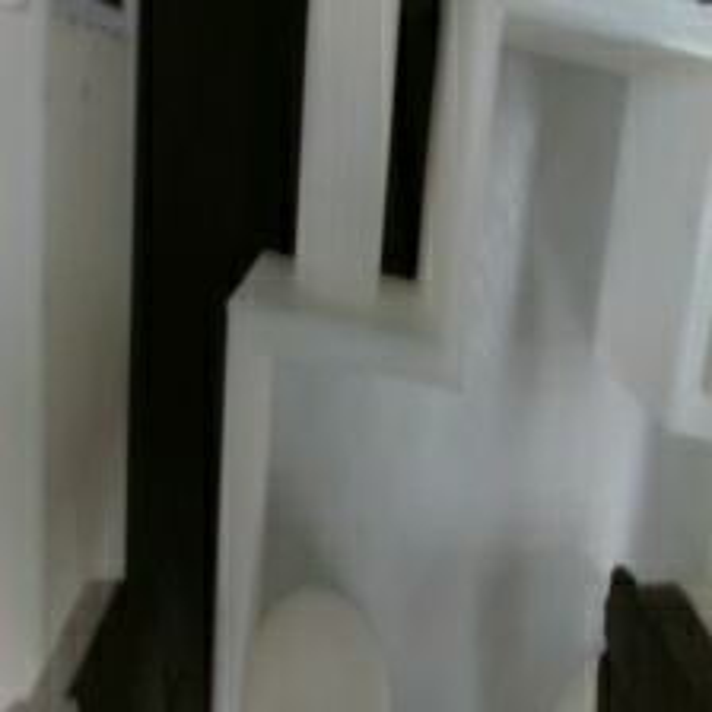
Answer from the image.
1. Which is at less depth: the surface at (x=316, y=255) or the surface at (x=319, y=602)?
the surface at (x=316, y=255)
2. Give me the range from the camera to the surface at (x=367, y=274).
8.3 centimetres
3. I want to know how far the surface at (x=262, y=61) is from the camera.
9.4 centimetres
